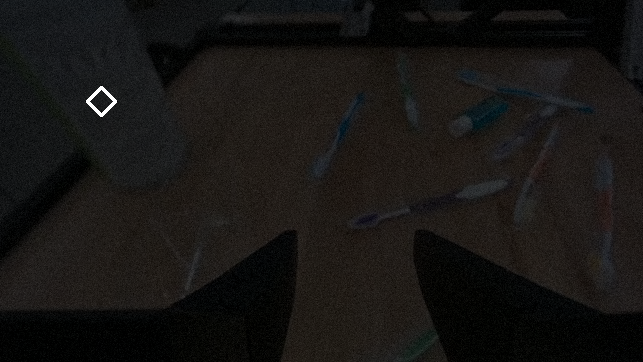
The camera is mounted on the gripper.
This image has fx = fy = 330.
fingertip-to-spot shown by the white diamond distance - 0.304 m
